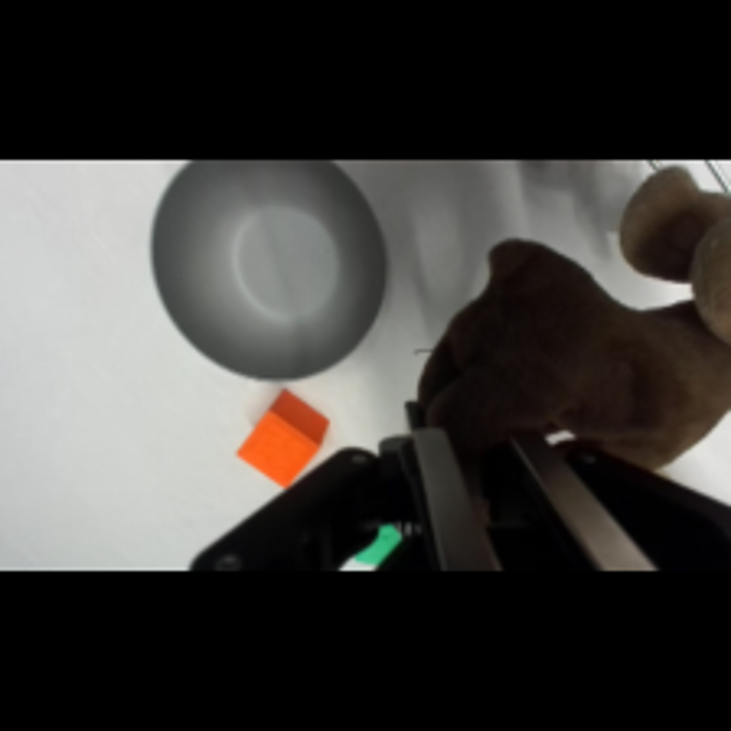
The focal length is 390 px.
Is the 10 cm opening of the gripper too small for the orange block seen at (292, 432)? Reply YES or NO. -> NO.
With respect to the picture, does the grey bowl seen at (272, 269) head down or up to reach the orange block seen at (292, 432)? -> Down.
